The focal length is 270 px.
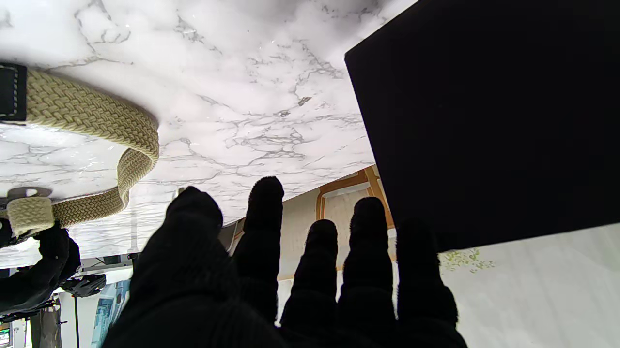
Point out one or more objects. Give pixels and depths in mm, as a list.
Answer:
- box wall [484, 120]: 134 mm

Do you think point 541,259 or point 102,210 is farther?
point 541,259

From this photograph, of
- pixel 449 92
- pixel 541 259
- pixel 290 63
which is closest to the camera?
pixel 449 92

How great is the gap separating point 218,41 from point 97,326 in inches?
136.19

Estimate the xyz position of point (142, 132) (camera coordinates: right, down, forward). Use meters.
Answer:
(-0.121, -0.040, 0.198)

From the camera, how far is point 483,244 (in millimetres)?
133

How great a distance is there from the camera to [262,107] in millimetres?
230

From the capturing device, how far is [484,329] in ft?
1.42

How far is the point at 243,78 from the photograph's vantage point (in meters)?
0.19

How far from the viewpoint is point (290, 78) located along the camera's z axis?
20.2 cm

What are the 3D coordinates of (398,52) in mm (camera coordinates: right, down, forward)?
(58, -81, 162)

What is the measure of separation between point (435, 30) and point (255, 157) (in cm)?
23.9

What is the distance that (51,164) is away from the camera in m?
0.24

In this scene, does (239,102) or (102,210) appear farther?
(102,210)

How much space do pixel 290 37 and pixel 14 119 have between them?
160mm

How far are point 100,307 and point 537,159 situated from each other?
11.601ft

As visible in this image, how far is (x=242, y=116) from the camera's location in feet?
0.79

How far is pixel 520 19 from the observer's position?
0.13m
